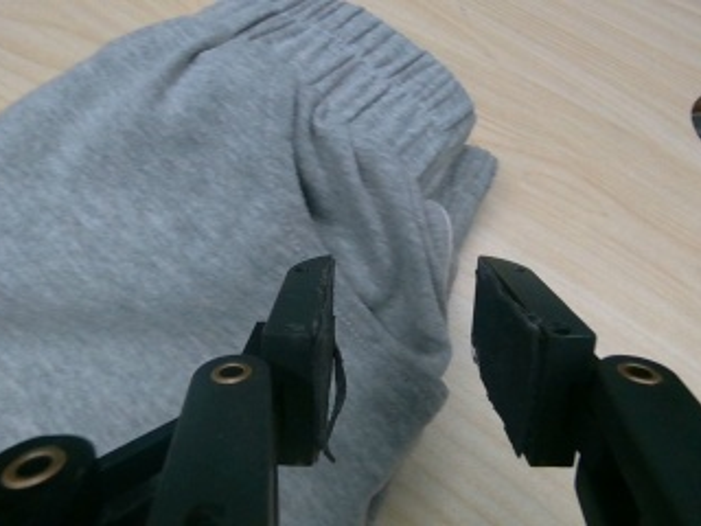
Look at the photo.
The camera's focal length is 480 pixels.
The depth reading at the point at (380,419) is five inches.
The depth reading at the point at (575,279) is seven inches.
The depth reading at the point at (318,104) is seven inches.
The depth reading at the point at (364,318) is six inches.
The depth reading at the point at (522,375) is three inches.
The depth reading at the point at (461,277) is seven inches.
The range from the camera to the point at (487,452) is six inches.
